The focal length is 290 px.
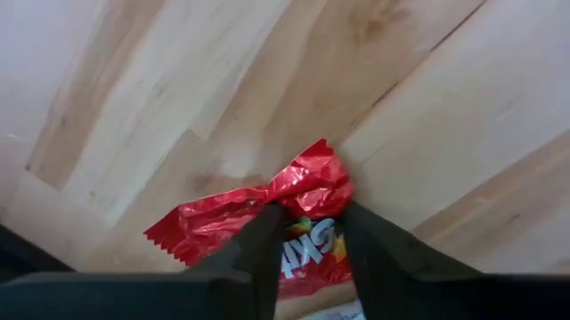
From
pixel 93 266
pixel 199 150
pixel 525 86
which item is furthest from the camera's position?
pixel 93 266

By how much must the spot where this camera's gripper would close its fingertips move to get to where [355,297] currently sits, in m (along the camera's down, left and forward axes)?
(0.040, -0.020, 0.016)

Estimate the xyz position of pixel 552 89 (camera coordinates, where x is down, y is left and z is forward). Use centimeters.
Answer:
(-2.1, -7.5, 8.1)

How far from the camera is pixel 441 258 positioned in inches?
2.54

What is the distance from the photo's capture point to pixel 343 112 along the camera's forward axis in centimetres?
9.3

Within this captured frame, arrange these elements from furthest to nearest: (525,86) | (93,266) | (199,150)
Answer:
1. (93,266)
2. (199,150)
3. (525,86)

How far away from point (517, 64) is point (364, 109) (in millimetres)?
43

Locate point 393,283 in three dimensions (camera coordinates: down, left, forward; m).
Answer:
(0.028, -0.024, 0.066)

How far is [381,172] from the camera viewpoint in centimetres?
10.0

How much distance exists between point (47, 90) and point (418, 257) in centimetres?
13.3

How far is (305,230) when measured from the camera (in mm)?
102

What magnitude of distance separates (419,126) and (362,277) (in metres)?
0.050

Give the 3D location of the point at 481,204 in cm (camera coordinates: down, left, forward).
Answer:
(1.4, -6.8, 10.0)

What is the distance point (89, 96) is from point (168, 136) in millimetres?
31

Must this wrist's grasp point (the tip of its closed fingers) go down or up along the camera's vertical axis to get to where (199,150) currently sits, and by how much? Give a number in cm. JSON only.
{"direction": "up", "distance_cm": 2.4}

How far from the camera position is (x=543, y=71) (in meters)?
0.079

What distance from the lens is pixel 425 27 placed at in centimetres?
7.8

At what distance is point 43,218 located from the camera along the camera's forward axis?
0.138m

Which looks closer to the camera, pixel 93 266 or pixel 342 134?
pixel 342 134

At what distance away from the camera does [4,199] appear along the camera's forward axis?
135 mm

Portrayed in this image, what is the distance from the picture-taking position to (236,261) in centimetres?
6.2

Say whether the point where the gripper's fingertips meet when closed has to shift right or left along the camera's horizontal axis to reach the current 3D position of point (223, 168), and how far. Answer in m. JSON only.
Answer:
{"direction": "left", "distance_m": 0.034}

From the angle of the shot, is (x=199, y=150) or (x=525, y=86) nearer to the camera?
(x=525, y=86)

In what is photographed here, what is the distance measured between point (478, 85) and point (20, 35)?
0.483ft

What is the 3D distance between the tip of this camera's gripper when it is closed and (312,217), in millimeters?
10

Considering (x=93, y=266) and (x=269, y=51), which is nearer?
(x=269, y=51)

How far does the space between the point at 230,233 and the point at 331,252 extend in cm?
3.8
